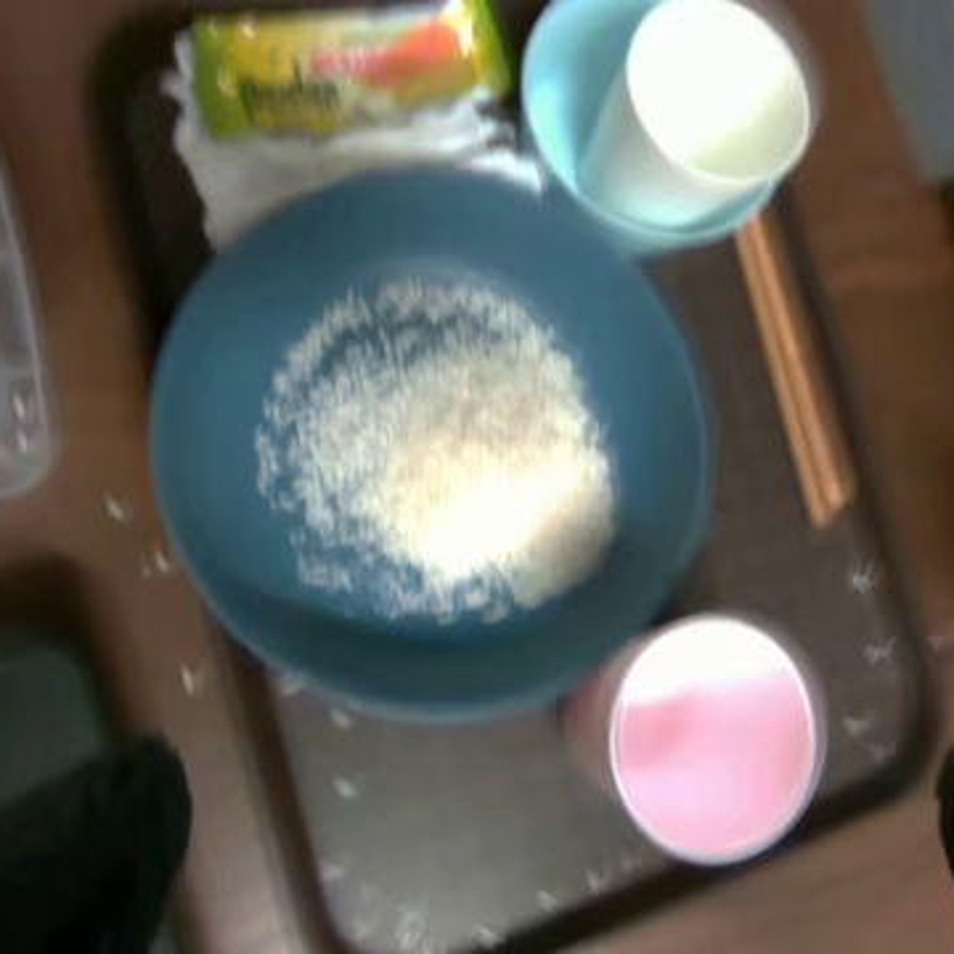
**Question:** To move the black tray located at (459,849) onto the spot where the dark-blue bowl located at (417,223) is, which way and how far in camera left/right, up/down and forward/back?
**Answer:** left: 1.7 cm / up: 24.5 cm / forward: 0.0 cm

**Question:** From the camera's view, to reach the dark-blue bowl located at (417,223), which way must the light-blue bowl located at (565,115) travel horizontally?
**Answer:** left

**Question:** Is the dark-blue bowl located at (417,223) too big across to fit between gripper fingers set to 47 cm?
**Answer:** no

**Question:** Picture-wise, does getting the black tray located at (459,849) to the light-blue bowl located at (565,115) require moving it down or up?
**Answer:** up

